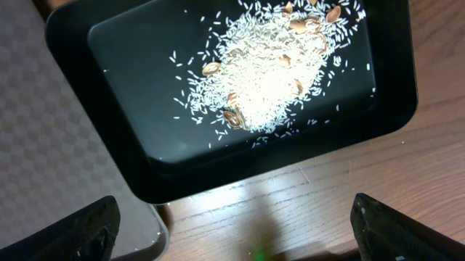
Prompt: The gripper must shift which way to line up with the black tray at pixel (113, 38), left or right?
Response: left

Prompt: Along the gripper's axis, how far is the black tray at pixel (113, 38) ahead of the jaws? (in cm) Number only.
Response: 16.1

Prompt: In camera terms, does the TCP go up or down to point at the black tray at pixel (113, 38)?
Response: up

